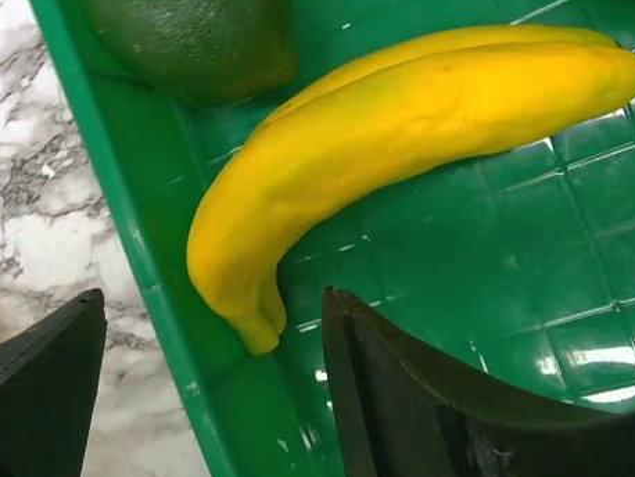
For the banana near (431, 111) to come late in a sideways sweep across the picture, which side should the sweep start on, left or right?
left
Should an alarm that triggers when the banana is left of the gripper in the camera view stay silent?
yes
Suppose a sheet of paper hides the photo's right half. Would most of the tray near (527, 261) be hidden?
yes
